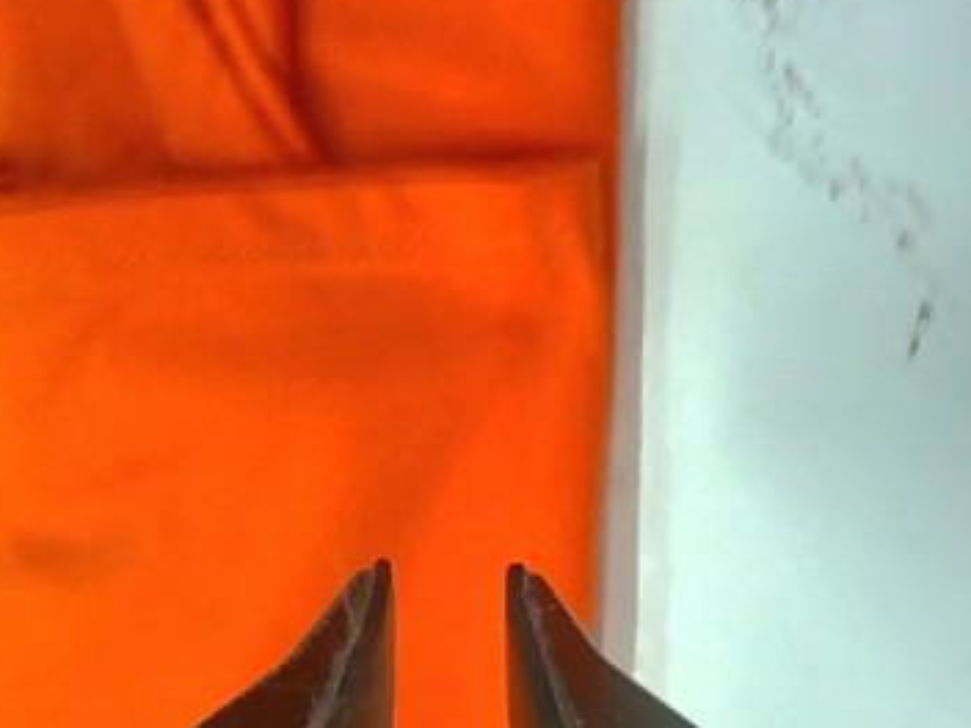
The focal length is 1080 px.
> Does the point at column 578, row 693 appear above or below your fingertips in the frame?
below
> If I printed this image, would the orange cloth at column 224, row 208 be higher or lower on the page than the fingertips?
higher
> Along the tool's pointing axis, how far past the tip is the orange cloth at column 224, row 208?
9.1 cm
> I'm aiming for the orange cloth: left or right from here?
left
